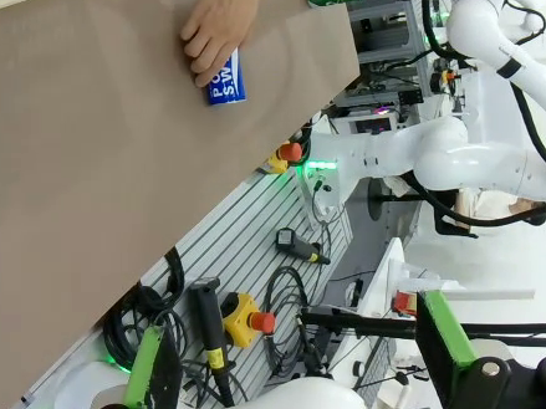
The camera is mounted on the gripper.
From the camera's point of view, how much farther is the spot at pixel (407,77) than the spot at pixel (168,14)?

approximately 235.1 cm

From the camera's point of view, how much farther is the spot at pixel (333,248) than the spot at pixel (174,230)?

approximately 73.7 cm

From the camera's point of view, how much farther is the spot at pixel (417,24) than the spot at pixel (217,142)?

approximately 193.8 cm

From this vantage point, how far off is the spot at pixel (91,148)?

approximately 47.5 cm

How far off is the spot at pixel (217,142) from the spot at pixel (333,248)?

approximately 75.0 cm

